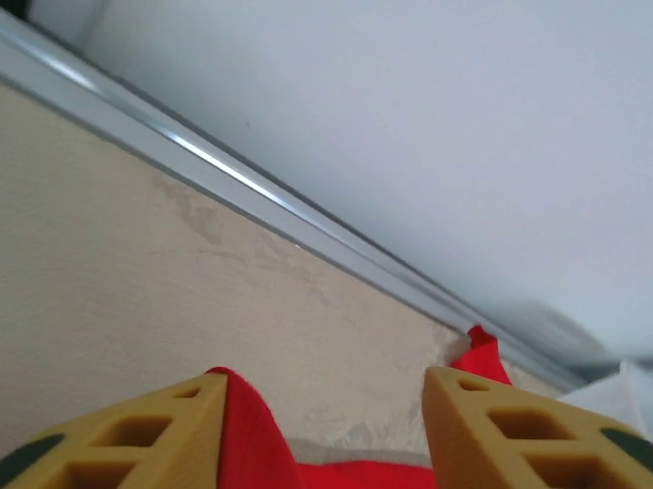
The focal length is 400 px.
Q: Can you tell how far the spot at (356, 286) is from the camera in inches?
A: 13.2
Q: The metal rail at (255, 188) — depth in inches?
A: 12.0
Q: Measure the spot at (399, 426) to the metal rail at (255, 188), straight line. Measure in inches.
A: 8.5
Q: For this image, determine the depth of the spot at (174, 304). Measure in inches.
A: 8.7
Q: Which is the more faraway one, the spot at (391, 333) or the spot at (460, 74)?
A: spot at (391, 333)
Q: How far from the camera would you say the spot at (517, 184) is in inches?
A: 14.4
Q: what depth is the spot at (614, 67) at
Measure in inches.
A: 10.4
